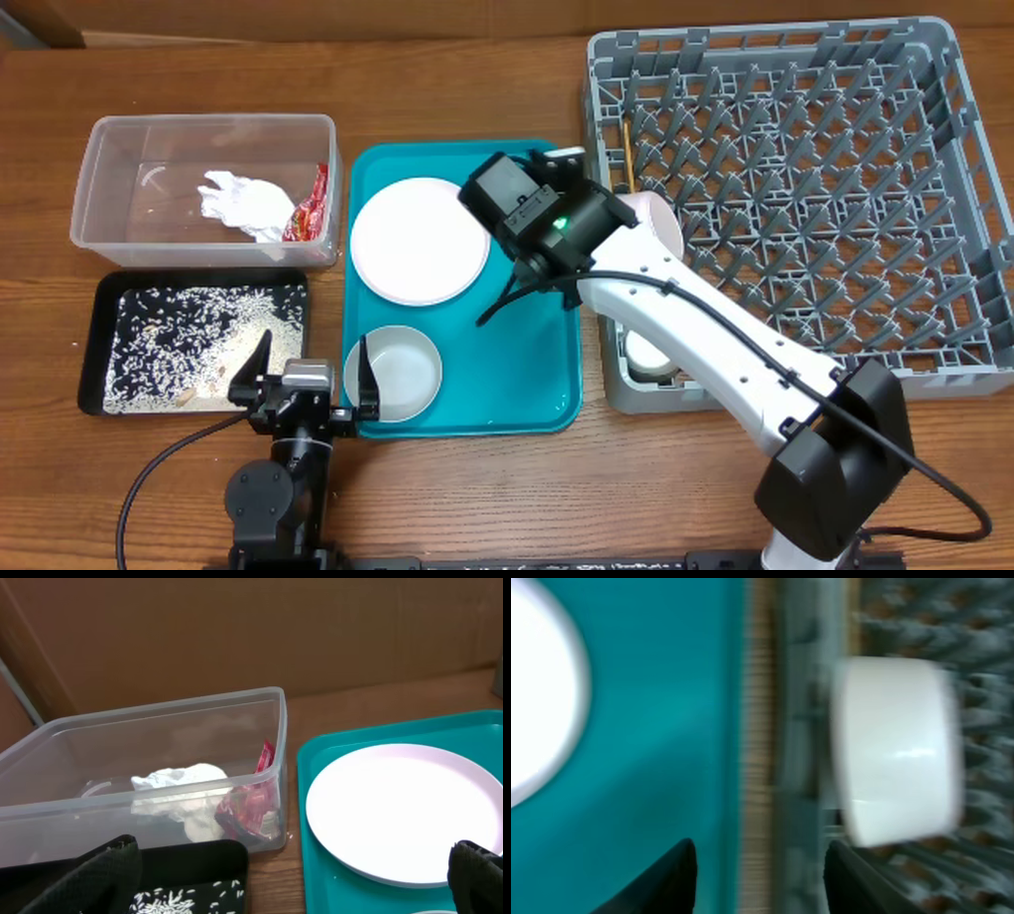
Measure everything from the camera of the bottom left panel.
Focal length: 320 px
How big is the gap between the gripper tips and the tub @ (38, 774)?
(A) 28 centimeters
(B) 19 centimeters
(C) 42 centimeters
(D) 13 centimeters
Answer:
C
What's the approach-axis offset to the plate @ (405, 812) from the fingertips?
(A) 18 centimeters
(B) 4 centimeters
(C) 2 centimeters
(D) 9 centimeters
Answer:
A
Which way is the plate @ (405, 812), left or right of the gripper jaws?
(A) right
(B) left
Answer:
A
